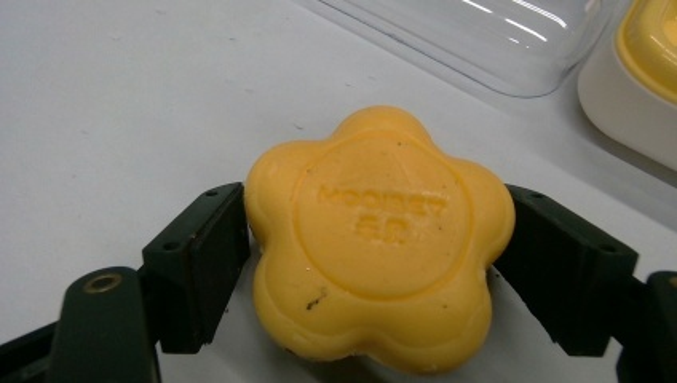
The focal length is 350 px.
> How far does the camera sit from the spot at pixel (593, 177)?
about 120 millimeters
> Compare the depth of the flower-shaped yellow soap at (377, 236) and the spot at pixel (626, 118). Which is farther?
the spot at pixel (626, 118)
> The flower-shaped yellow soap at (377, 236) from the spot at pixel (275, 169), distance?
about 28 millimeters
> As seen in the photo, which lies farther from the camera: the spot at pixel (149, 227) or the spot at pixel (238, 252)?
the spot at pixel (149, 227)
> Distance, the spot at pixel (238, 252) to the spot at pixel (149, 227)?
about 42 millimeters
> Give me the range from the camera to the spot at pixel (147, 225).
about 108 millimeters
> Is the spot at pixel (518, 366) out past 50 millimeters from the camera? Write 1 for yes and 0 for no.
1
> What's the depth to the spot at pixel (275, 169)?
about 79 millimeters
